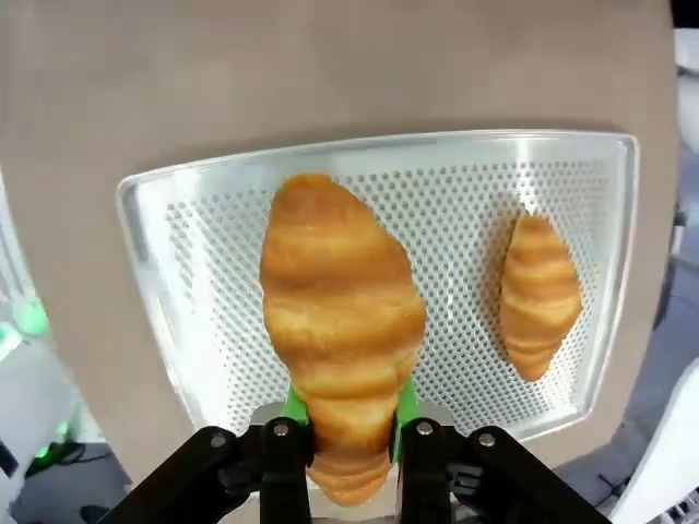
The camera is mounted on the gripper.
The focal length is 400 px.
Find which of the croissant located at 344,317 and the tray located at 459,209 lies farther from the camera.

That would be the tray.

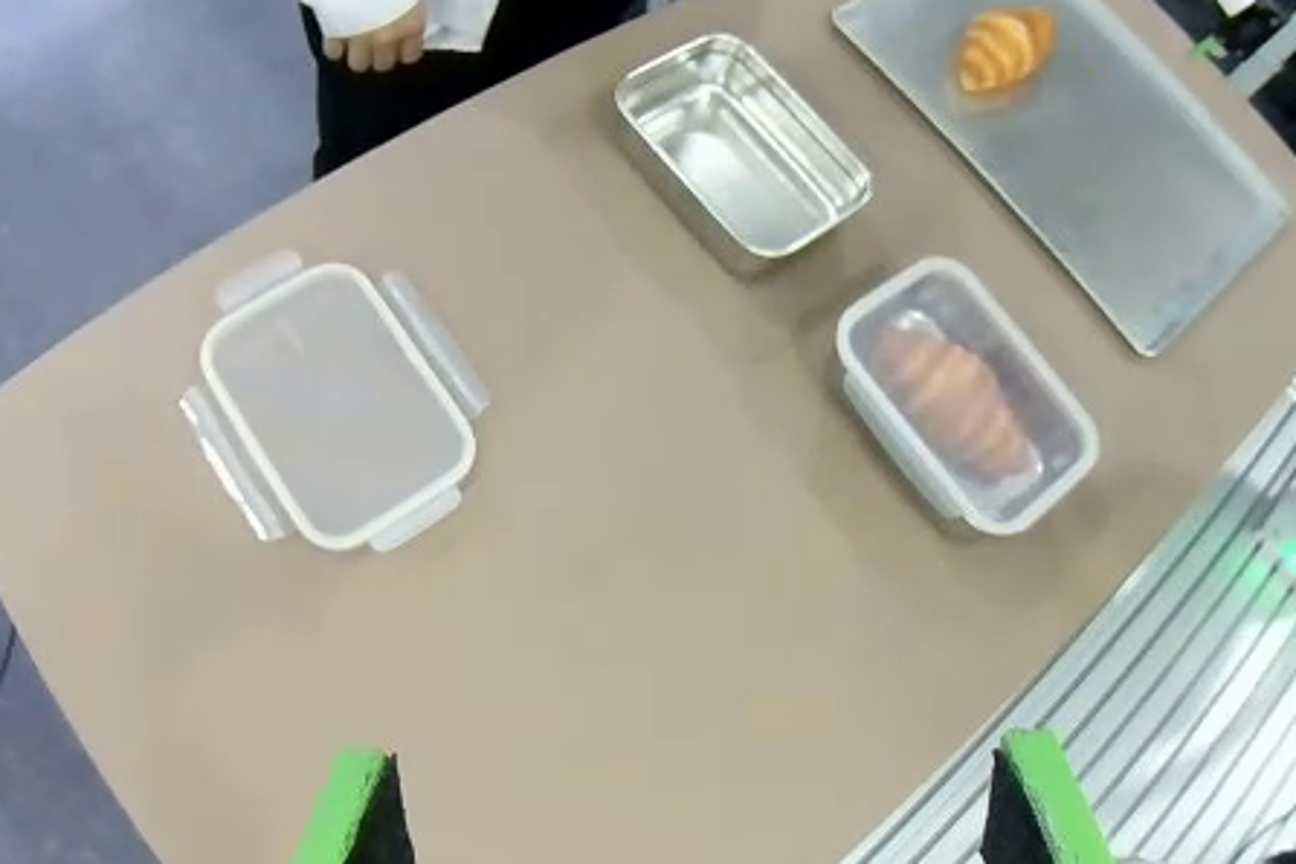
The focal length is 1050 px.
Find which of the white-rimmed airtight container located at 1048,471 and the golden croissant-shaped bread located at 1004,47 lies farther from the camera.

That would be the golden croissant-shaped bread.

